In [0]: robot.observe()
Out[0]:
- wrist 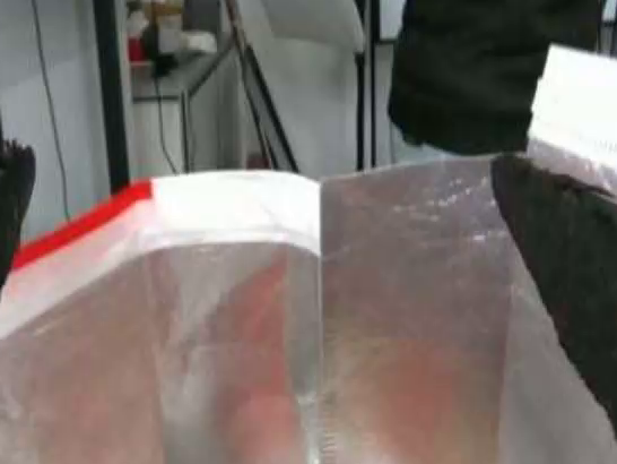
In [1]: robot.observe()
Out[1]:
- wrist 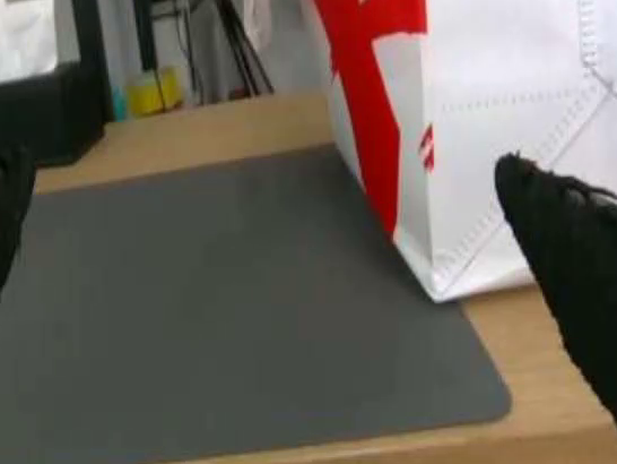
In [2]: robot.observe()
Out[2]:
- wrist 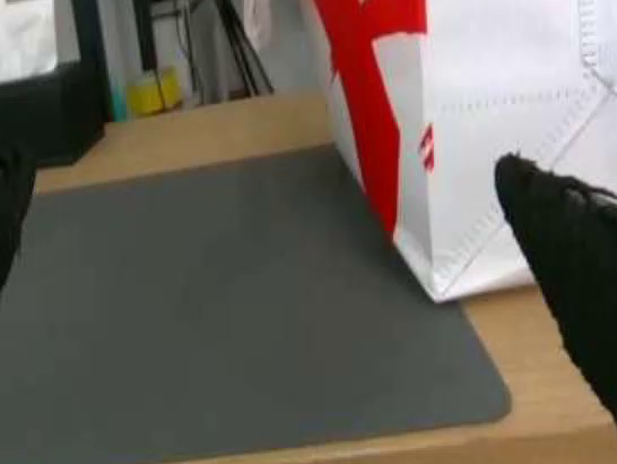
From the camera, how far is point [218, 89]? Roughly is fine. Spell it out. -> Three hundred twenty-one centimetres.
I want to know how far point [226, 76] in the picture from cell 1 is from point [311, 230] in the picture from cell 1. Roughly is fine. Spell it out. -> Two hundred ninety-two centimetres.
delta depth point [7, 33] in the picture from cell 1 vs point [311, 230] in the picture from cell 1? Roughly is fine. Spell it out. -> Twenty-five centimetres.
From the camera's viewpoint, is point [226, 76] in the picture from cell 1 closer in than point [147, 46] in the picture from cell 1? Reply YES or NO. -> NO.
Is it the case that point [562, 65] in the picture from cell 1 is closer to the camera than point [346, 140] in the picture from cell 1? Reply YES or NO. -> YES.
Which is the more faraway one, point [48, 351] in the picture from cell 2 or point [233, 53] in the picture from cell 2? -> Point [233, 53] in the picture from cell 2.
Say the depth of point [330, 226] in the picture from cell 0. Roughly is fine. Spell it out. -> Twenty-eight centimetres.
